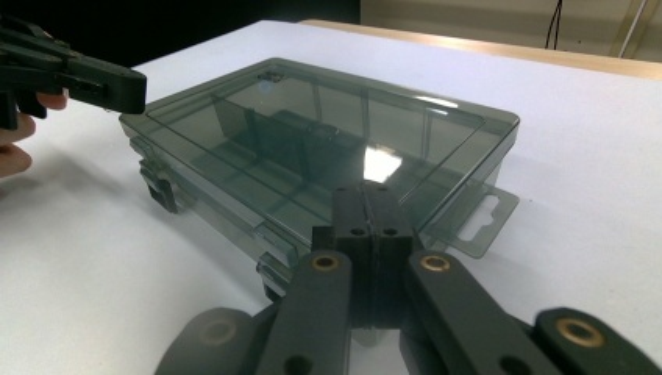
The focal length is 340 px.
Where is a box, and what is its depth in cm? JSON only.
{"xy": [384, 132], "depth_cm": 23.5}
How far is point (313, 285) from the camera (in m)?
0.062
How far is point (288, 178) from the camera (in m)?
0.210
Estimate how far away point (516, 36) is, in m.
1.284
